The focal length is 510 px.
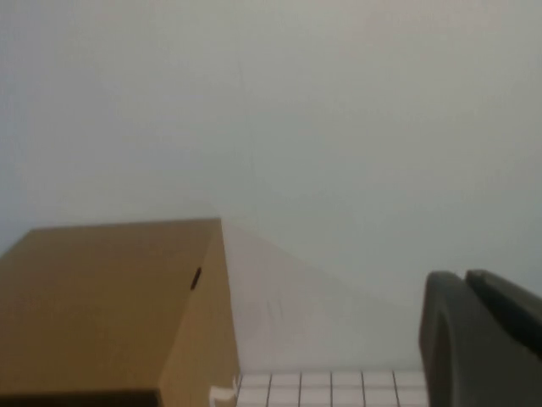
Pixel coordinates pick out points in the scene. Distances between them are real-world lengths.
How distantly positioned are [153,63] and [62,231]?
275mm

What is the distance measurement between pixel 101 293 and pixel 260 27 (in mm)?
358

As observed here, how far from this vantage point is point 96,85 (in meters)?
0.660

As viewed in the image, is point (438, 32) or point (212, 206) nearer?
point (438, 32)

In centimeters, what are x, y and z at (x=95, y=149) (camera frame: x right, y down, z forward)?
(-22.8, -8.0, 69.5)

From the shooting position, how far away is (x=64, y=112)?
67.8 centimetres

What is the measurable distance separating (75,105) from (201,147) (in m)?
0.171

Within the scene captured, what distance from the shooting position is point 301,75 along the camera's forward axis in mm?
631

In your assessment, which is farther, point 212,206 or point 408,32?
point 212,206

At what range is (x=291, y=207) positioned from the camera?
70.6 centimetres

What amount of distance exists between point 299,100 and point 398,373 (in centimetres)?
45.1

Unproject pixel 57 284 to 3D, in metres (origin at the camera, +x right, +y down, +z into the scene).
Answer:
(-0.234, 0.086, 0.584)

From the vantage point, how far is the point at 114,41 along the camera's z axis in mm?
636

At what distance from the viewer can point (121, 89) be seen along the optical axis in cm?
65.9

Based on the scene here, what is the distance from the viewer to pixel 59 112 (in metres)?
0.679

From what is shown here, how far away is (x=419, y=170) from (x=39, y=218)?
21.18 inches

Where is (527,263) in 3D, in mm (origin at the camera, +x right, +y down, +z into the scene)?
(359, 74, 704)

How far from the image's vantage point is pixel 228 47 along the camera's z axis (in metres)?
0.627

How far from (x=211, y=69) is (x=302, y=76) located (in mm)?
114

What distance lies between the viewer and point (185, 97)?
65.4 centimetres

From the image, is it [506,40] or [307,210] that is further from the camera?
[307,210]
